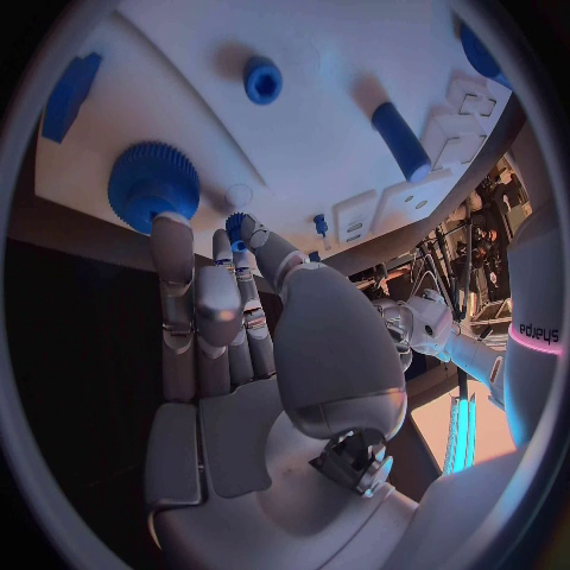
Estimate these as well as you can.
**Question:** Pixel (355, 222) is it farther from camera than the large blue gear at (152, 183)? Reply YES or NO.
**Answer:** YES.

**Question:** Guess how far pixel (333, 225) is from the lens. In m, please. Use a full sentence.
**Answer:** The range from the camera to pixel (333, 225) is 0.205 metres.

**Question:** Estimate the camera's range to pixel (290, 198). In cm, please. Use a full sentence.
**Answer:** Relative to the camera, pixel (290, 198) sits at a depth of 13.7 centimetres.

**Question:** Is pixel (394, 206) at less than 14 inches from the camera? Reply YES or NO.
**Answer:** YES.

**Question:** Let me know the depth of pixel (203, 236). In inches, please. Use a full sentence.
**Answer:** The range from the camera to pixel (203, 236) is 5.9 inches.

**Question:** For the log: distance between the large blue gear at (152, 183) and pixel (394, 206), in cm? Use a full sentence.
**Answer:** Measured point to point, the large blue gear at (152, 183) and pixel (394, 206) are 25.0 centimetres apart.

